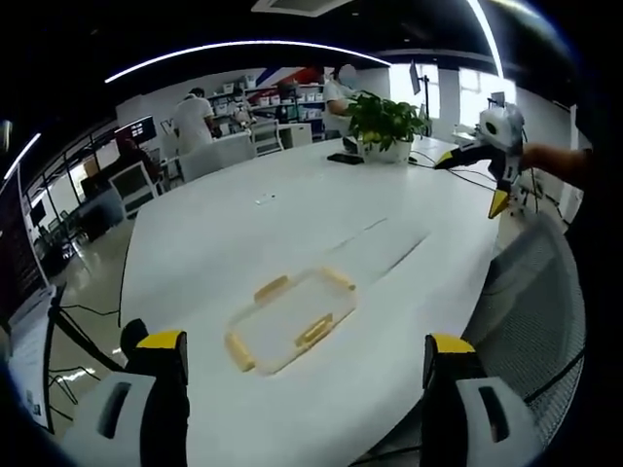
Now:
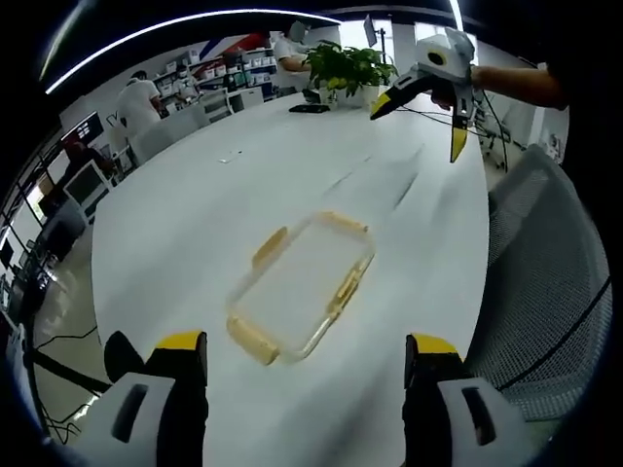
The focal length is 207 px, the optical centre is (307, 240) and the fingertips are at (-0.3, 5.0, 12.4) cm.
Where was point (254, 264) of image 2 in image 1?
[256, 299]
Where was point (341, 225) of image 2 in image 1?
[333, 281]
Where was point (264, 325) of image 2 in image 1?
[250, 343]
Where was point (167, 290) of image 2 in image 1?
[186, 301]
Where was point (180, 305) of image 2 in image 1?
[193, 314]
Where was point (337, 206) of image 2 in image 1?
[336, 263]
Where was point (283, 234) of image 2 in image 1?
[284, 281]
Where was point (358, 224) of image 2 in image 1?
[347, 282]
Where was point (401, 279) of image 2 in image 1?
[368, 334]
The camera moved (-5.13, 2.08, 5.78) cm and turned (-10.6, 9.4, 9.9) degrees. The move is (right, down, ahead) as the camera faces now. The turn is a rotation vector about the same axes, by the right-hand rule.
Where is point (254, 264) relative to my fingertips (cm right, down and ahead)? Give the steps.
In image 1: (256, 299)
Lens distortion: too large to triangulate
Estimated depth ≈ 22.5 cm
Right of the camera ≈ -6.0 cm
Down from the camera ≈ 2.6 cm
From the fingertips = (right, down, depth) - fingertips = (-6.0, 2.6, 22.5) - (-0.3, 5.0, 12.4) = (-5.7, -2.4, 10.1) cm
Between the fingers? no
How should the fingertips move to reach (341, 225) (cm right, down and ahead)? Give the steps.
In image 1: (333, 281)
Lens distortion: small
With the camera's turn undone = (333, 281) rotated by (10.6, -9.4, -9.9) degrees = (302, 240)
Shift in x = 302 - 341 = -39 px
Pixels from centre = 302 - 307 = -5 px
Depth = (focal length · move right - pixels from centre · move ahead) / shift = (207 · (-5.13) - (-5) · 5.78) / (-39) = (-1061.91 - (-28.9)) / (-39) = -1033.01 / (-39) = 26.5 cm
Right of the camera = (x - centre x) · depth / focal length = (341 - 307) · 26.5 / 207 = 4.4 cm
Down from the camera = (y - centre y) · depth / focal length = (225 - 240) · 26.5 / 207 = -1.9 cm
From the fingertips = (right, down, depth) - fingertips = (4.4, -1.9, 26.5) - (-0.3, 5.0, 12.4) = (4.7, -6.9, 14.1) cm
Between the fingers? no
